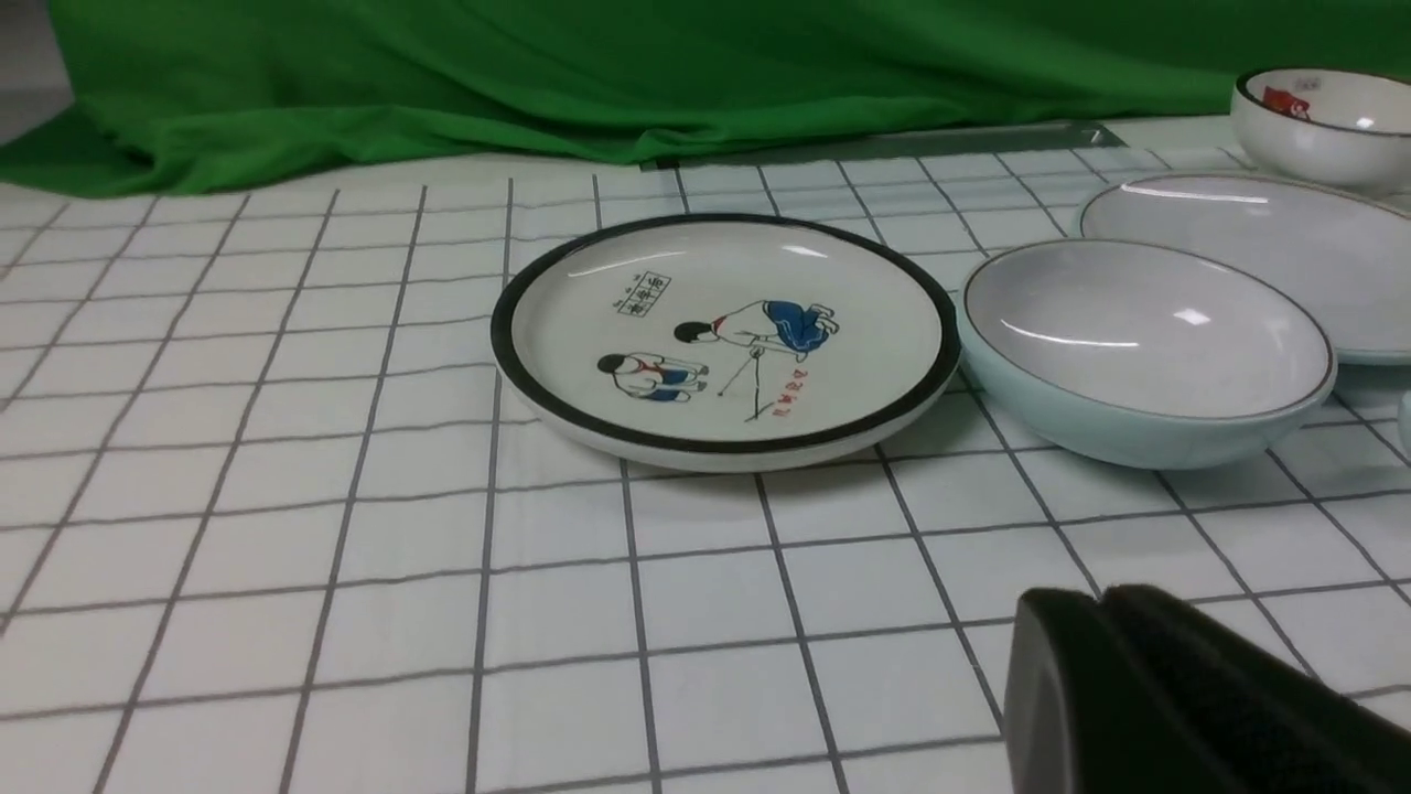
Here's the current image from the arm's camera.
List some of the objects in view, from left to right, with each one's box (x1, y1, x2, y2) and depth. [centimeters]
1. green cloth: [0, 0, 1411, 196]; 56.1 cm
2. white plate with black rim: [492, 214, 960, 473]; 42.5 cm
3. light blue bowl: [957, 239, 1336, 470]; 42.9 cm
4. white oval plate: [1077, 174, 1411, 365]; 48.4 cm
5. white bowl with red pattern: [1231, 68, 1411, 195]; 57.3 cm

